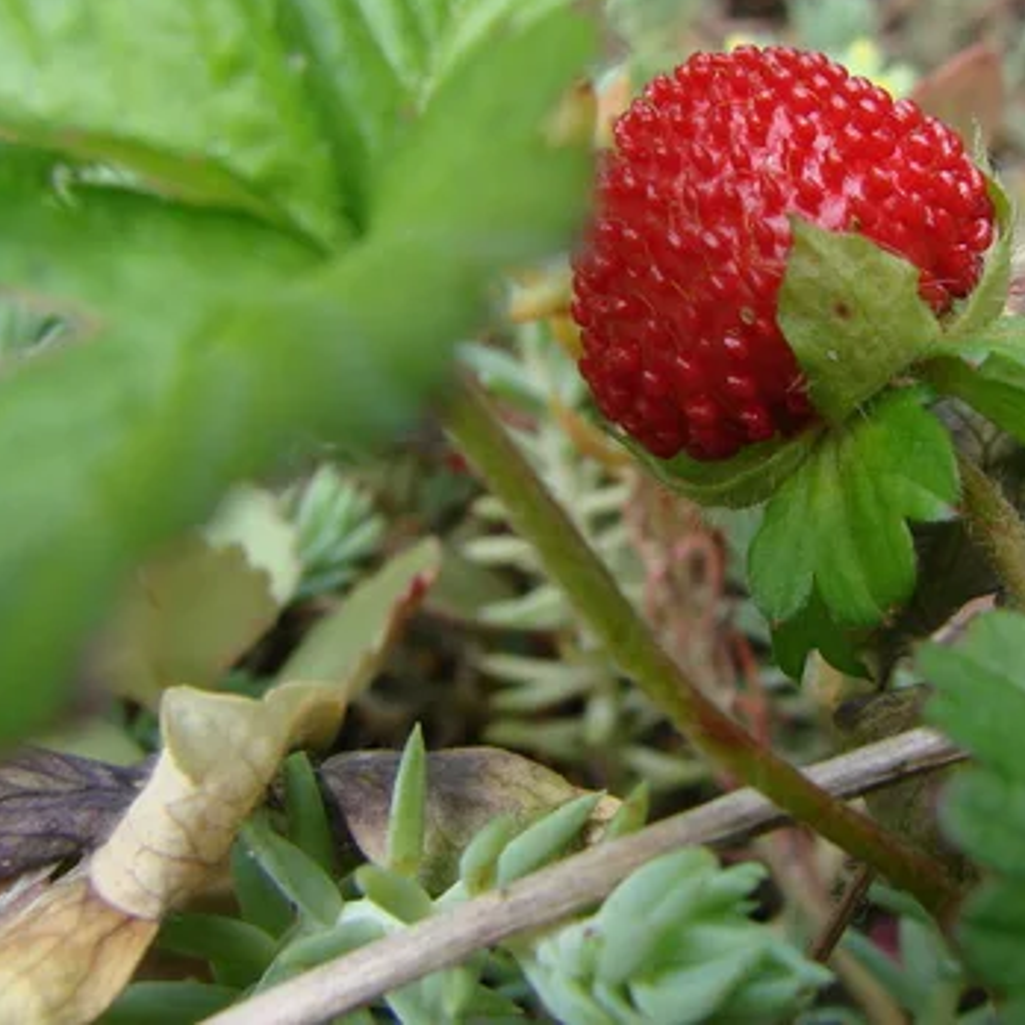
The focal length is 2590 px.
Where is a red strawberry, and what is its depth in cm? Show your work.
Position in the image: (740, 237)
Endpoints: (596, 402), (888, 95)
Apparent span = sqrt((888 - 596)**2 + (402 - 95)**2) = 424 px
Actual span ~ 1.4 cm
Distance = focal length * actual span / apparent span = 2590 * 1.4 / 424 = 8.6 cm
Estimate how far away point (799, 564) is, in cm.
8.2
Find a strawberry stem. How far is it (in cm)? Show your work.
Position in the image: (661, 670)
Endpoints: (449, 410), (944, 917)
Apparent span = sqrt((944 - 449)**2 + (917 - 410)**2) = 709 px
Actual span ~ 2.1 cm
Distance = focal length * actual span / apparent span = 2590 * 2.1 / 709 = 7.7 cm
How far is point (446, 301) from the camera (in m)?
0.06
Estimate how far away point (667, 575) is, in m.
0.11
